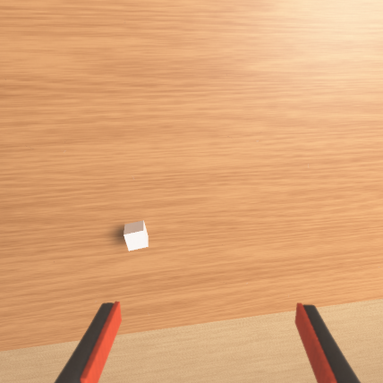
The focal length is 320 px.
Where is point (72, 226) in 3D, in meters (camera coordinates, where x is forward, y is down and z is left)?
(0.397, 0.044, 0.147)

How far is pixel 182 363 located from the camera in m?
1.918

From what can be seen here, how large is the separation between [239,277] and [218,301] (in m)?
0.052

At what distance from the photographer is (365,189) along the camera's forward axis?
1.419 feet

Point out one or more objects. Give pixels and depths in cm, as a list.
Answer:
- block (136,235): 38.7 cm

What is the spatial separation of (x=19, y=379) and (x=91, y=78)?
2.059 meters

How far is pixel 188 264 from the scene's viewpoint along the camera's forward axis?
1.465 ft

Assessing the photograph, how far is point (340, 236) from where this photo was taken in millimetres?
463

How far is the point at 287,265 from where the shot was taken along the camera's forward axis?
1.551 feet

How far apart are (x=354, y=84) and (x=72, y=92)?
318 millimetres

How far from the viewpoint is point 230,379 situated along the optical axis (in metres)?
2.057

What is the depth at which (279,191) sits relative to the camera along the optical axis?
1.362 feet

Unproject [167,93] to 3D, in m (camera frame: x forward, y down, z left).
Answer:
(0.344, -0.106, 0.025)

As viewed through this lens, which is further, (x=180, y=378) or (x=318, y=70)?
(x=180, y=378)

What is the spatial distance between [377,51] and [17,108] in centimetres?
39.7

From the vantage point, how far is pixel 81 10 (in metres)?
0.303

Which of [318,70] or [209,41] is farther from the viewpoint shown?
[318,70]
